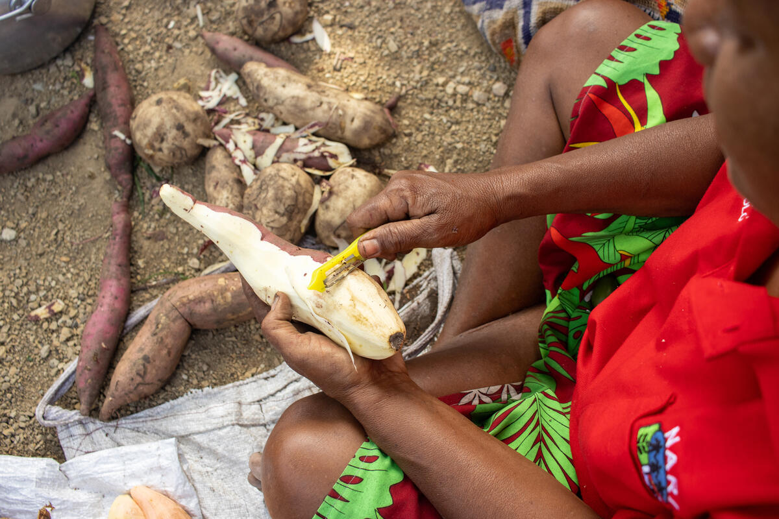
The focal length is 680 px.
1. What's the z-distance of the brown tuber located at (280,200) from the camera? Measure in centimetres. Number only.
77.0
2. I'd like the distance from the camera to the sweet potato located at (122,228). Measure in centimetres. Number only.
85.6
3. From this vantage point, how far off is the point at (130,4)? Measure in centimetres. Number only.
95.8
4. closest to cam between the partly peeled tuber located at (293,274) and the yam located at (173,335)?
partly peeled tuber
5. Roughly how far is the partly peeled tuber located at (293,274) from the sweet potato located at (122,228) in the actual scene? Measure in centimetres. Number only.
37.1
